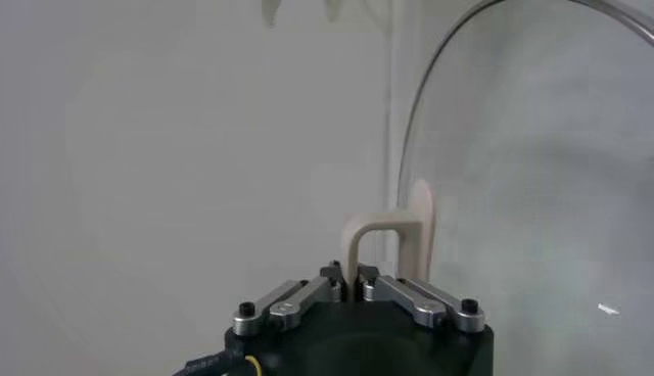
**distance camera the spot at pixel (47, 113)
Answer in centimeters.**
55.1 cm, roughly.

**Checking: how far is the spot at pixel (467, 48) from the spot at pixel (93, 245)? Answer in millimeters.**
Somewhere around 665 mm.

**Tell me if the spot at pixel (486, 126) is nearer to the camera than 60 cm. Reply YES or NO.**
YES

